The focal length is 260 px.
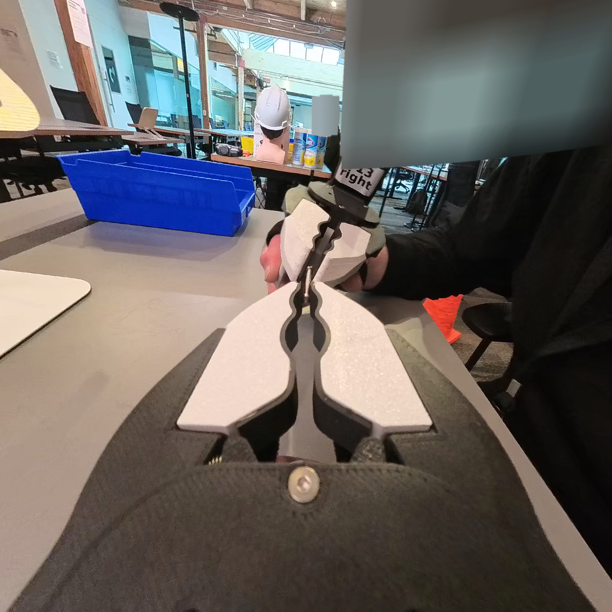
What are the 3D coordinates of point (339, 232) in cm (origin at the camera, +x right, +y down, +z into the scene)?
(2.5, -5.5, 19.2)

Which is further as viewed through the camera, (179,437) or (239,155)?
(239,155)

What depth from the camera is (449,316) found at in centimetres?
151.7

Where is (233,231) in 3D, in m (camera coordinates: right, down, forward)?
(-0.140, -0.144, 0.496)

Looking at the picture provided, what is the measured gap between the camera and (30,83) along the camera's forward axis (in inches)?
174.60

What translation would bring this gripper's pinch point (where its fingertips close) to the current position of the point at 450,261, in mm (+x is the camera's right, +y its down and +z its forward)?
(221, -58, 250)

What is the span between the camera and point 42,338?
23.3 centimetres

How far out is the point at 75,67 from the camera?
10.074 feet

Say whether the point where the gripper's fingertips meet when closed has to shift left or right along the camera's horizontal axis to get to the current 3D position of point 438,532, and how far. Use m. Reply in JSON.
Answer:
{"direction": "right", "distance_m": 0.022}

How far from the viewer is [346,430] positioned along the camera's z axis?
2.68 inches

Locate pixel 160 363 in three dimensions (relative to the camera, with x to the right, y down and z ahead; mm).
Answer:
(-129, 52, 229)

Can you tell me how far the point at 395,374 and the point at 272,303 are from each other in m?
0.056

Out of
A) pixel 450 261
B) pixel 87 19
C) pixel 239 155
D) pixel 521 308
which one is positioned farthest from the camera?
pixel 87 19

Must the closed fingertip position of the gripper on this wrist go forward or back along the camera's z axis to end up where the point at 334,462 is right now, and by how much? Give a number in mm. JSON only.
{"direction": "forward", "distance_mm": 37}

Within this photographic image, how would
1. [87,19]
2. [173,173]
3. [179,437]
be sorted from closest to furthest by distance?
1. [179,437]
2. [173,173]
3. [87,19]

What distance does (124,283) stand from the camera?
0.323m

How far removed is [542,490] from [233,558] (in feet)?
0.807

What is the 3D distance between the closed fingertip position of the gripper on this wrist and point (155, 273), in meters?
0.297

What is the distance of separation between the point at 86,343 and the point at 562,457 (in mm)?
420

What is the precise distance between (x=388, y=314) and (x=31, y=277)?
0.440 meters

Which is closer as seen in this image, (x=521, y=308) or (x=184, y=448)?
(x=184, y=448)

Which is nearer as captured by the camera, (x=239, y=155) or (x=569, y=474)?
(x=569, y=474)

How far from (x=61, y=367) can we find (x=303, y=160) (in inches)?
73.43

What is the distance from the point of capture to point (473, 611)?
0.036 metres

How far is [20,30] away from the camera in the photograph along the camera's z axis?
4.083m

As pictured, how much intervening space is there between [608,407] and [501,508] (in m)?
0.242

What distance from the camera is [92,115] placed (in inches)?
115.34
